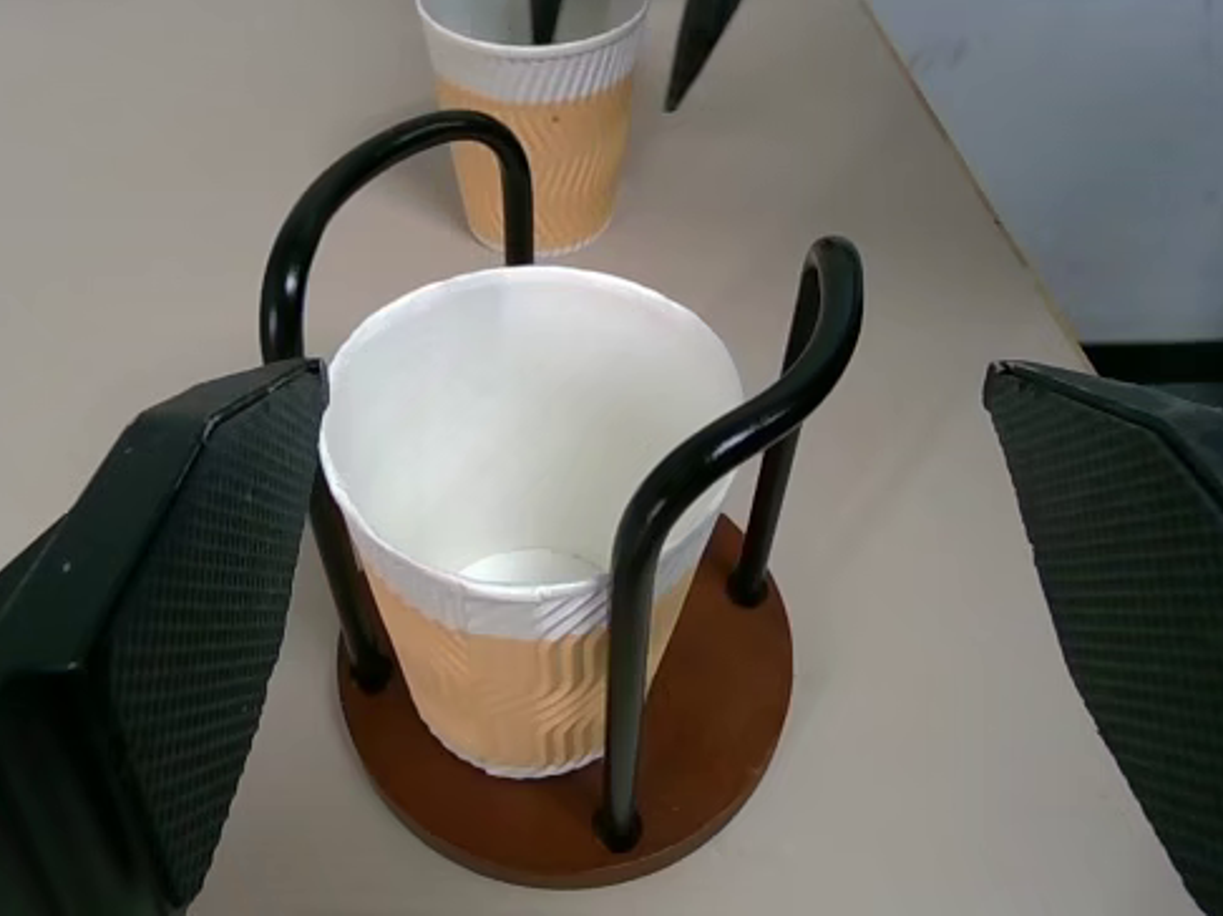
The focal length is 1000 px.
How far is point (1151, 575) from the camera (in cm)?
7.6
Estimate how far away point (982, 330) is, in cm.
31.2
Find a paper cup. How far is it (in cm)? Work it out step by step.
Location: (504, 411)
Edges: (412, 693), (580, 272)
Size in the image = √((580 − 412)² + (693 − 272)²) = 453 px
Actual size ≈ 9.1 cm
Depth = focal length × actual size / size in the image = 1000 × 9.1 / 453 = 20.1 cm
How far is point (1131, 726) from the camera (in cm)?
8.0
